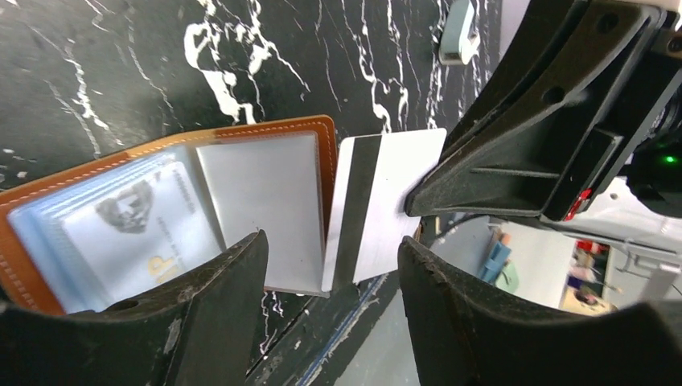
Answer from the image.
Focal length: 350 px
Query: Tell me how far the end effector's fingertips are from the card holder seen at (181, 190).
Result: about 77mm
